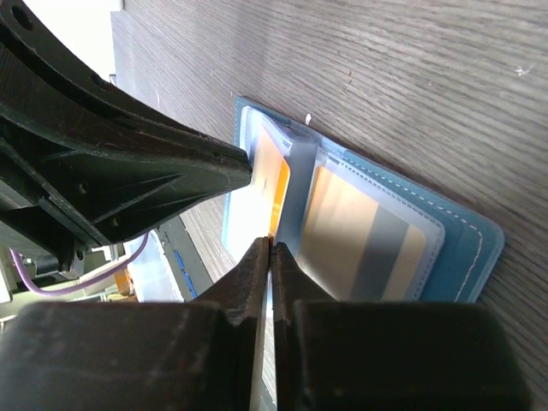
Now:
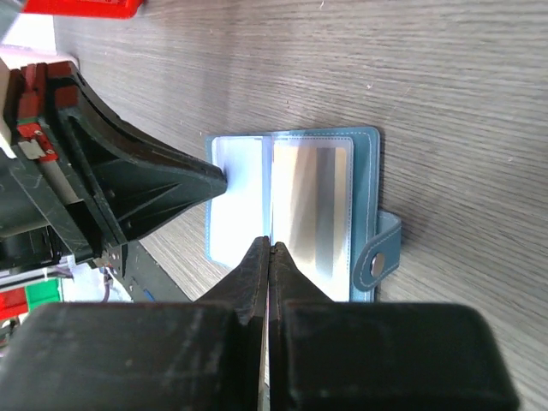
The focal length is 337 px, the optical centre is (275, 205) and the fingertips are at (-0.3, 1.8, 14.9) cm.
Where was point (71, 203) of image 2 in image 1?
[16, 208]
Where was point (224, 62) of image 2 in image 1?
out of view
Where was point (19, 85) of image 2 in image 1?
out of view
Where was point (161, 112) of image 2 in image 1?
[192, 55]
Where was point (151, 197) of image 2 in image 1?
[144, 191]
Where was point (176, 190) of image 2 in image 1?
[179, 182]
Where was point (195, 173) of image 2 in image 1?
[204, 163]
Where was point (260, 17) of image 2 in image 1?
out of view
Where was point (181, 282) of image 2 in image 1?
[205, 260]
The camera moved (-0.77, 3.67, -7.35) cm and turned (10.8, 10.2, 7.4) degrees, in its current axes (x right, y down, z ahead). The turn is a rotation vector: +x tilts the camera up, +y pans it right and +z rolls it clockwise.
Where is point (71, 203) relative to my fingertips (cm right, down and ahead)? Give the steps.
Same point in image 1: (16, 208)
Lens distortion: small
Without the rotation = (16, 208) rotated by (-10.8, -10.2, -7.4) degrees = (-100, 324)
Shift in x = -100 − 71 = -171 px
Pixels from centre = -100 − 275 = -375 px
Depth = (focal length × move right − pixels from centre × move ahead) ÷ shift = (337 × (-0.77) − (-375) × (-7.35)) ÷ (-171) = (-259.49 − 2756.25) ÷ (-171) = -3015.74 ÷ (-171) = 17.6 cm
Right of the camera = (x − centre x) × depth ÷ focal length = (71 − 275) × 17.6 ÷ 337 = -10.7 cm
Down from the camera = (y − centre y) × depth ÷ focal length = (203 − 205) × 17.6 ÷ 337 = -0.1 cm
Offset = (right, down, depth) − fingertips = (-10.7, -0.1, 17.6) − (-0.3, 1.8, 14.9) = (-10.4, -1.9, 2.7) cm
Between the fingers? no
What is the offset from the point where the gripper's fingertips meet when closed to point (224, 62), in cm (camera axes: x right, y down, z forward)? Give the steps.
Same point in image 1: out of view, so can't triangulate
Depth by eye ≈ 24.2 cm
Right of the camera = (x − centre x) × depth ÷ focal length = (224 − 275) × 24.2 ÷ 337 = -3.7 cm
Down from the camera = (y − centre y) × depth ÷ focal length = (62 − 205) × 24.2 ÷ 337 = -10.3 cm
Offset = (right, down, depth) − fingertips = (-3.7, -10.3, 24.2) − (-0.3, 1.8, 14.9) = (-3.4, -12.1, 9.3) cm
Between the fingers? no
